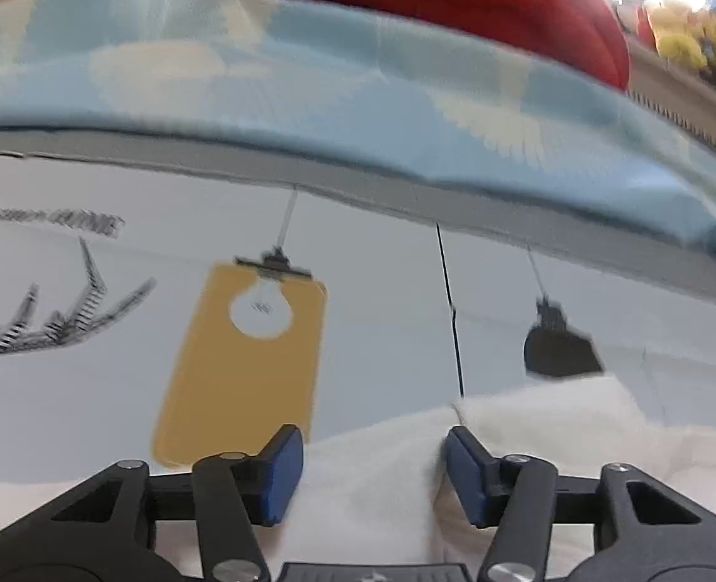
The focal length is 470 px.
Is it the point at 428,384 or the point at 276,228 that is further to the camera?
the point at 276,228

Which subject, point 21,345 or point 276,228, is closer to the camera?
point 21,345

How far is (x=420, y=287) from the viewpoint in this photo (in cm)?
25.6

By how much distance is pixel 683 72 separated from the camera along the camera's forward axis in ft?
2.809

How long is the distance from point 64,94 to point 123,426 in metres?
0.305

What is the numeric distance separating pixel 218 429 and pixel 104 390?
52 millimetres

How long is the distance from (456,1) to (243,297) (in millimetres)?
415

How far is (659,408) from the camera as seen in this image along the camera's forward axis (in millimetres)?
228

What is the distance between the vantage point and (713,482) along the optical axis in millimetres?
193

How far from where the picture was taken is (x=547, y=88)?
0.464 meters

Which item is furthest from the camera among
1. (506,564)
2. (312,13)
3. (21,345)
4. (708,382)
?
(312,13)

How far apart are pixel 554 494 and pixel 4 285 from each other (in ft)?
0.829

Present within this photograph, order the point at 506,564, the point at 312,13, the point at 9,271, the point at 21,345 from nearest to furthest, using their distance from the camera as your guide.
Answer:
the point at 506,564 < the point at 21,345 < the point at 9,271 < the point at 312,13

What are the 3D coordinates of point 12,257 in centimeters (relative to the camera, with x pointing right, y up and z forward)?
(-19.0, 2.2, 20.6)

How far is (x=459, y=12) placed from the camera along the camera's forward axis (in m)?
0.443

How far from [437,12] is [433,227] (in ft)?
0.998

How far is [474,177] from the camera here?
35.7cm

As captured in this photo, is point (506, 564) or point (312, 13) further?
point (312, 13)

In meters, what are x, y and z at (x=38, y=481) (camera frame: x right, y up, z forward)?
(-0.120, -0.068, 0.133)

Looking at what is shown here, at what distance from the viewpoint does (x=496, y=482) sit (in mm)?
97

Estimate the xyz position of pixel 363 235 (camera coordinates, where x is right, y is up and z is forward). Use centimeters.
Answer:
(0.3, 3.4, 27.9)

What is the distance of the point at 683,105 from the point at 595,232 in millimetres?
936

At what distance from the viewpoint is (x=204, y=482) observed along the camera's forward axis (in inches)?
3.40
